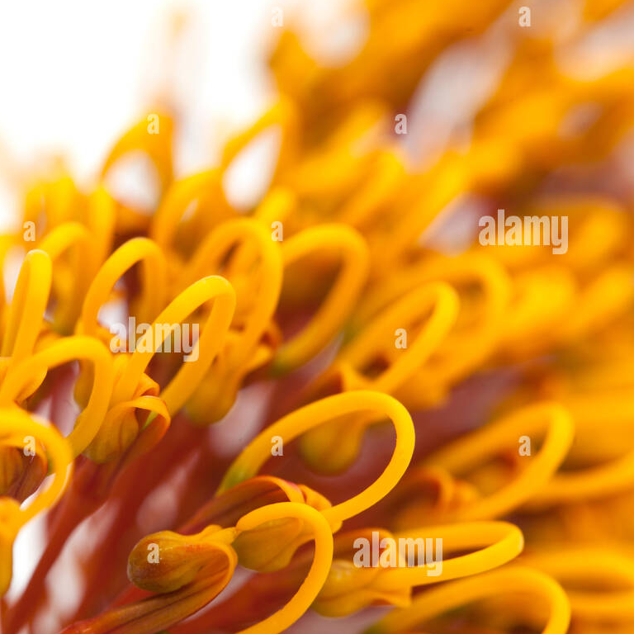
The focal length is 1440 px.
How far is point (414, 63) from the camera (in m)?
0.131
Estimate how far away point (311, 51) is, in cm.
13.3
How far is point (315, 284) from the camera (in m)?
0.118
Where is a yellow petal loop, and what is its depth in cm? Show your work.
Location: (483, 590)
Endpoints: (367, 631), (569, 616)
Size in pixels = sqrt((569 - 367)^2 + (631 - 616)^2) = 203 px
True size ≈ 1.5 cm
Distance = focal length * true size / size in pixels = 1440 * 1.5 / 203 = 10.6 cm
